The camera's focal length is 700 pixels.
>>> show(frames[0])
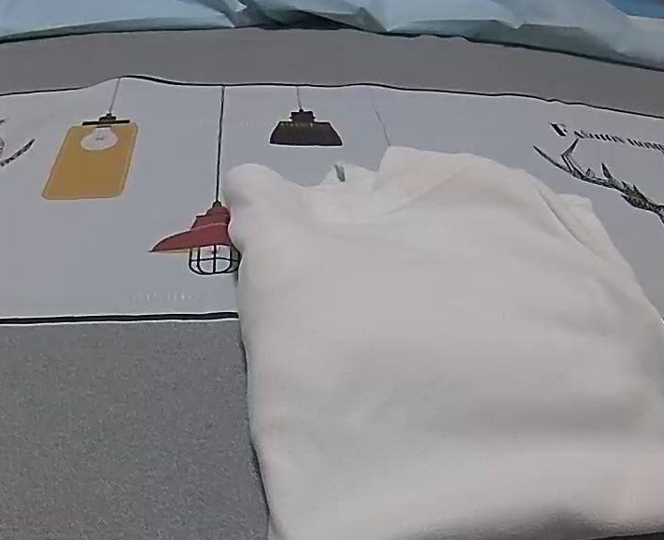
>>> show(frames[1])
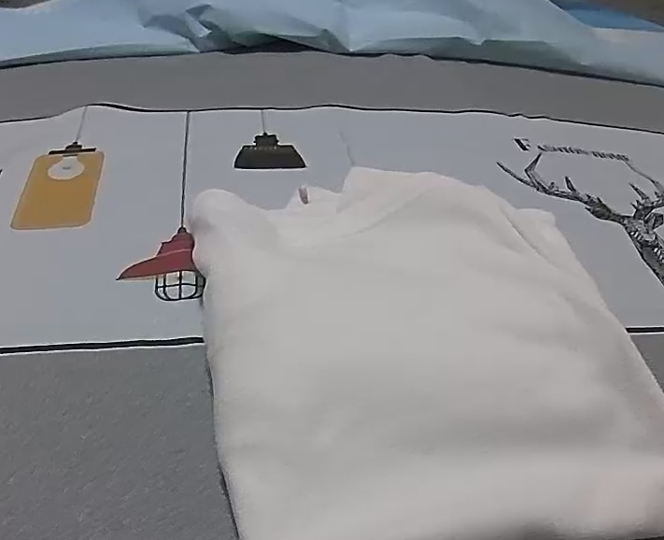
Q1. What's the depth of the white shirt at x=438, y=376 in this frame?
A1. 309 millimeters.

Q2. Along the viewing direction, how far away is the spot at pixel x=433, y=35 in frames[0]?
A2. 774 millimeters.

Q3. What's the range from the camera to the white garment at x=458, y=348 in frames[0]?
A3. 308 millimeters.

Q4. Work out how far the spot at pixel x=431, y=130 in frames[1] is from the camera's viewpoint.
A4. 633 millimeters.

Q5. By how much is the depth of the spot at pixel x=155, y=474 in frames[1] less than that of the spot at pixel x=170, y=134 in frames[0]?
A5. 235 millimeters.

